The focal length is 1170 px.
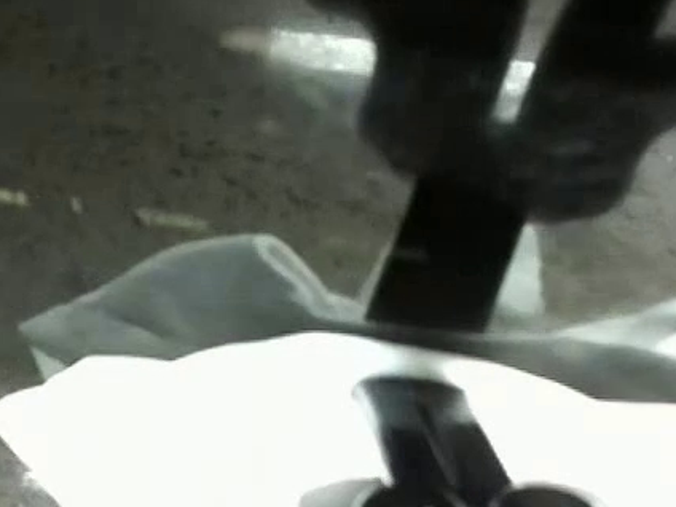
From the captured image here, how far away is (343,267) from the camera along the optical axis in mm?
163

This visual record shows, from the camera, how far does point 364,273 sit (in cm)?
16.3

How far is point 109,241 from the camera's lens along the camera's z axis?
0.166 meters

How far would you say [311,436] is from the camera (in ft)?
0.576

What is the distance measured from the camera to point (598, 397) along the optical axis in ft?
0.582

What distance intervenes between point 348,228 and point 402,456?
0.032m

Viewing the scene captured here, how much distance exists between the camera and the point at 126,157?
152 mm

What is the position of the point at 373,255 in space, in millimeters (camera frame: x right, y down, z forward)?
(5, 0, 161)

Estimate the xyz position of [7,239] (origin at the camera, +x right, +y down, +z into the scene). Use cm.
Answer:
(-4.9, -0.2, 16.8)

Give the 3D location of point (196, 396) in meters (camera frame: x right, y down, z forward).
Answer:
(-0.022, 0.022, 0.176)

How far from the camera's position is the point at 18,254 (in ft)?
0.559

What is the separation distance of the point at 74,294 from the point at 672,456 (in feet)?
0.308

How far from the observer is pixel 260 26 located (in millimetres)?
132

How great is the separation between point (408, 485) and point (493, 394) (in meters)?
0.039

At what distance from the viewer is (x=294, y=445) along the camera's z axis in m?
0.177
